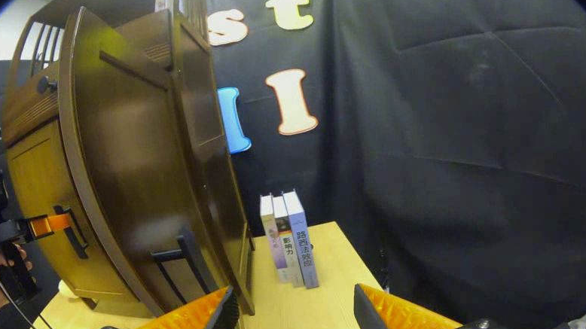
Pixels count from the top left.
| depth of the spot at (281,14) (cm) | 22 |
| the spot at (306,126) vs the spot at (343,269) farther | spot at (306,126) |
| the spot at (300,106) z distance from camera (cm) | 23 |
| the spot at (268,23) distance from lens (cm) | 22 |
| the spot at (315,107) distance from viewpoint (cm) | 23 |
